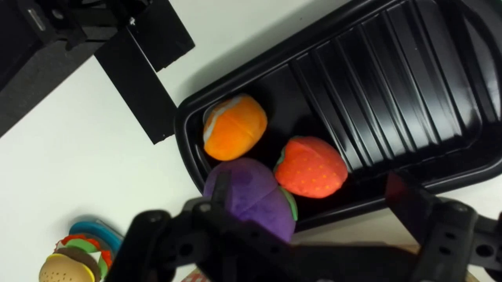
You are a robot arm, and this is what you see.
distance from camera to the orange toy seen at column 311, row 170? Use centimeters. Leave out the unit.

22.0

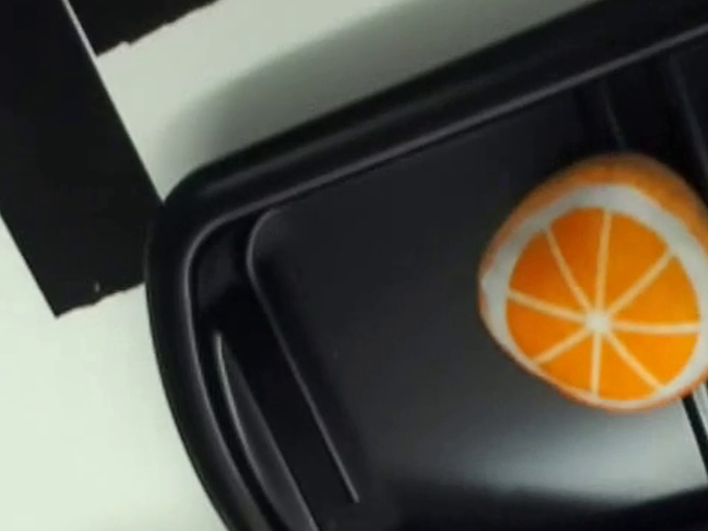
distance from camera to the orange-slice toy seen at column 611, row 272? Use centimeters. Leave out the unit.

22.8

